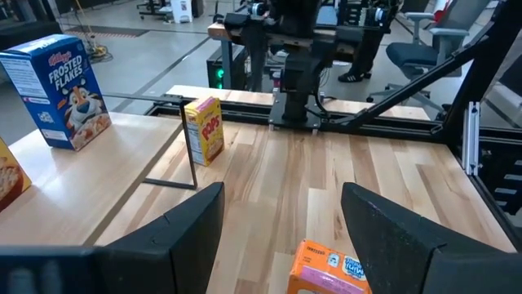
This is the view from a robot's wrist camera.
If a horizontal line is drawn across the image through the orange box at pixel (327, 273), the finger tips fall above it.
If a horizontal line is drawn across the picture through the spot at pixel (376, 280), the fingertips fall above it.
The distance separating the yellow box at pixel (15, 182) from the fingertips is 30.8 cm.
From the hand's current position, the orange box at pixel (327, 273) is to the right.
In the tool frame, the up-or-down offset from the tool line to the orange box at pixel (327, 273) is 13.0 cm down.
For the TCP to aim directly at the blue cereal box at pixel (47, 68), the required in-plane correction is 24.4 cm left and 4.1 cm up.
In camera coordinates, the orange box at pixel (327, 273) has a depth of 23.7 cm.
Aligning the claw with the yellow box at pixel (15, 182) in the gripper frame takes 26.4 cm left and 6.8 cm down.
